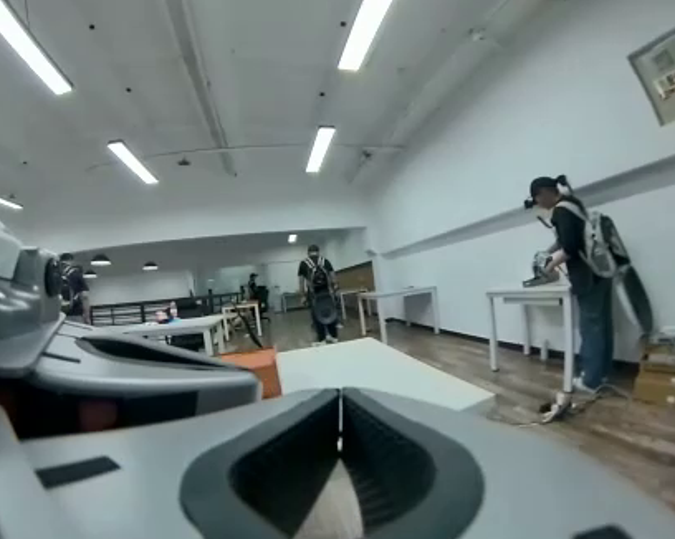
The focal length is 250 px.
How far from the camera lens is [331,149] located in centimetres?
418.6

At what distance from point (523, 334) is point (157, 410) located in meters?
3.012

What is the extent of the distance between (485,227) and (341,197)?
3254mm

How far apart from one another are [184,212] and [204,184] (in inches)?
26.82

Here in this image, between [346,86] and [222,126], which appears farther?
[222,126]

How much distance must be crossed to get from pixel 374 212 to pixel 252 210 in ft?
8.285

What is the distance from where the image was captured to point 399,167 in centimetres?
401.3

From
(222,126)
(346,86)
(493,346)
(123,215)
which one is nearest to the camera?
(493,346)

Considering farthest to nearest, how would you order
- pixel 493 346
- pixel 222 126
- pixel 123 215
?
pixel 123 215
pixel 222 126
pixel 493 346

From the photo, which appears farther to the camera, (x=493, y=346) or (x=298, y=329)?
(x=298, y=329)

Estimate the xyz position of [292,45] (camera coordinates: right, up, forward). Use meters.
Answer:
(-0.493, 2.363, 2.085)

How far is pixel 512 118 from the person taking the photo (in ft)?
6.197

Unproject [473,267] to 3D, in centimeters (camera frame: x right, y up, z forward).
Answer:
(170.1, 2.7, 288.1)

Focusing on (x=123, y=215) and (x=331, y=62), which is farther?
(x=123, y=215)

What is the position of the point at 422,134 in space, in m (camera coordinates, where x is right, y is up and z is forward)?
(1.231, 1.959, 3.247)

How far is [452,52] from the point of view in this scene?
1.888m

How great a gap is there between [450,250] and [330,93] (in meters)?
2.654

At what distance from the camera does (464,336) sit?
3.185m

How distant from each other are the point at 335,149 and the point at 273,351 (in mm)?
4288

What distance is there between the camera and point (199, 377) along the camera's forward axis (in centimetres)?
9.8

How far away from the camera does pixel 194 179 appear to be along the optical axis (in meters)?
4.450

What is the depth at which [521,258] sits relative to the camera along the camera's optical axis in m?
2.193

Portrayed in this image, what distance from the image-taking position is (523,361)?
202.1 centimetres
